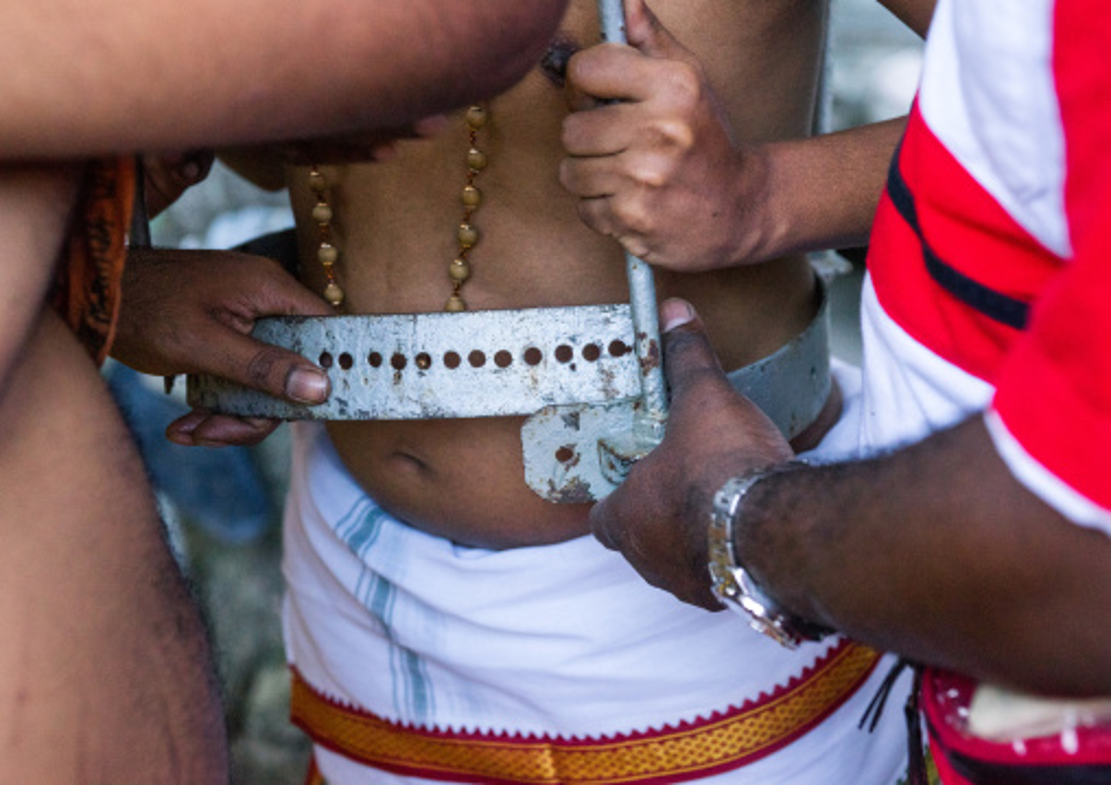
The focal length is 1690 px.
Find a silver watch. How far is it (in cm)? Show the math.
Pixel: (735, 573)
Endpoints: (718, 490), (788, 648)
Span in pixels = √((788 − 718)² + (648 − 490)²) = 173 px
Real span ≈ 7.0 cm
Distance = focal length × real span / span in pixels = 1690 × 7.0 / 173 = 68.4 cm
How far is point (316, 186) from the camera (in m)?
0.897
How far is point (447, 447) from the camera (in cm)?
90.8
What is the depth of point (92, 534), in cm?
66.3
